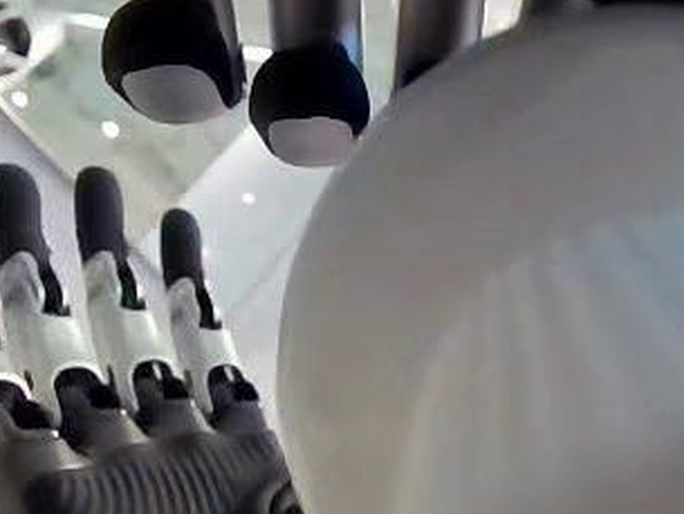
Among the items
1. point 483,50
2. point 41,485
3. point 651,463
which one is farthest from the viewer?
point 41,485

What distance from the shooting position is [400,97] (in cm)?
8.1

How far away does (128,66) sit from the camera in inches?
4.32

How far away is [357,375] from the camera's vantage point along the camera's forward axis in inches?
2.85

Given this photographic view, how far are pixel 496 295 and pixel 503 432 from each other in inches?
0.51

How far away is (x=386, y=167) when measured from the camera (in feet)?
0.246

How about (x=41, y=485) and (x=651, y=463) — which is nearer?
(x=651, y=463)

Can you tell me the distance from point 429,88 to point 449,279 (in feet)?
0.076

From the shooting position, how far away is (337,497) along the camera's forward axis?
71 millimetres

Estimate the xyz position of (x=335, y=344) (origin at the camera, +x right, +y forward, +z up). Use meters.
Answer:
(-0.001, 0.074, -0.010)

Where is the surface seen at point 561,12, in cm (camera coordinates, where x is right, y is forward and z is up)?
(2.5, 7.5, 2.8)

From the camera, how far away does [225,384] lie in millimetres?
226

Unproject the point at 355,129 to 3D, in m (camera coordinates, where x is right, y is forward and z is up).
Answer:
(0.003, 0.118, 0.022)

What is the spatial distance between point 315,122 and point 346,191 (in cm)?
4.1

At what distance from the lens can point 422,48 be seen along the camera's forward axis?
0.126m

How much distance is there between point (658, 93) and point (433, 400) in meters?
0.037

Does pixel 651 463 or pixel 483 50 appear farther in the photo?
pixel 483 50

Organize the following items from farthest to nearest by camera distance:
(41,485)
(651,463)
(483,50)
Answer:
(41,485), (483,50), (651,463)

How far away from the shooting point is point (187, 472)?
0.612ft

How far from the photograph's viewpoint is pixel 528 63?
0.232 ft

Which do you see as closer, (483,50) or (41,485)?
(483,50)
